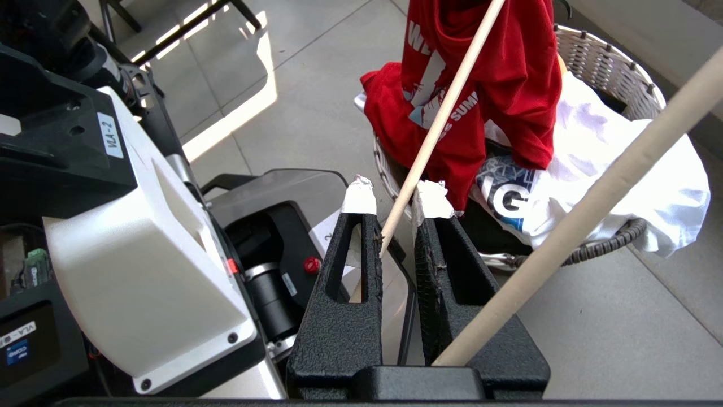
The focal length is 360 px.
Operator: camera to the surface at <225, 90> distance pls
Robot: approx. 116.9 centimeters
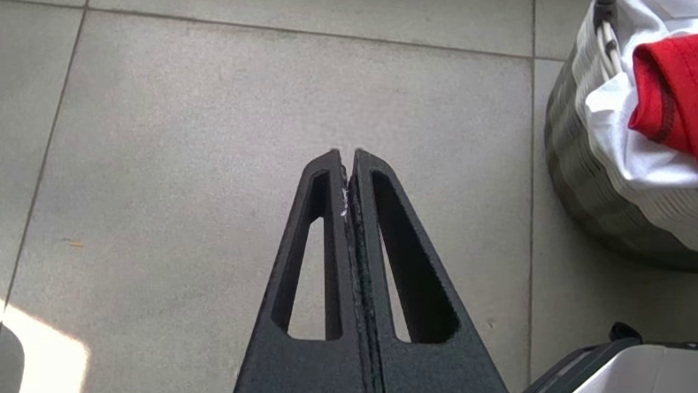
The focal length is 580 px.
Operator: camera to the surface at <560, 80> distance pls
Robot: approx. 62.2 centimeters
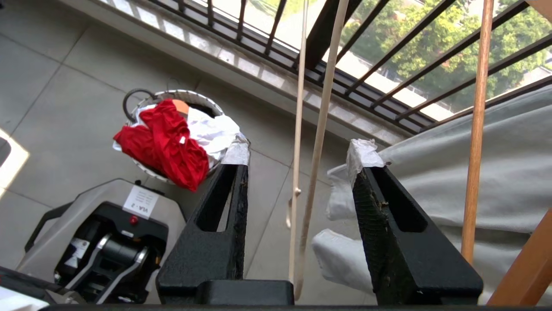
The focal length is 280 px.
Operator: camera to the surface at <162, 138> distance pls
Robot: approx. 98.6 centimeters
